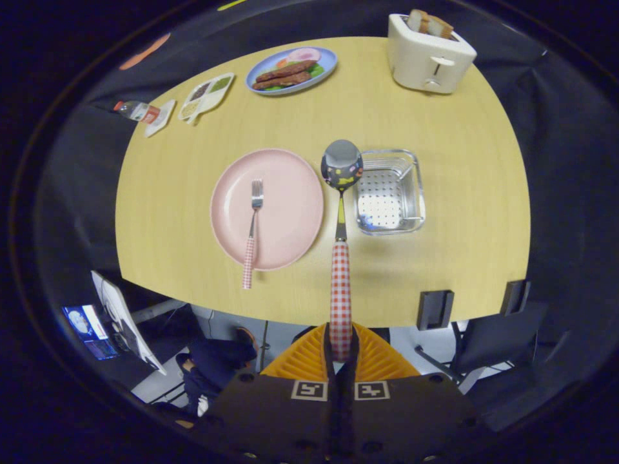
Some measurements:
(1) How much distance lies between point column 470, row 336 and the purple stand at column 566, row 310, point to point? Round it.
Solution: There isn't a purple stand in this view.
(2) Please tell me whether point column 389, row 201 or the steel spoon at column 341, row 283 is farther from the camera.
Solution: point column 389, row 201
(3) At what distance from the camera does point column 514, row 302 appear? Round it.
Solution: 21 cm
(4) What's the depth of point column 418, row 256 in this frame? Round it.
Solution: 28 cm
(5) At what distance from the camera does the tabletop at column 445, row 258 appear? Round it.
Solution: 27 cm
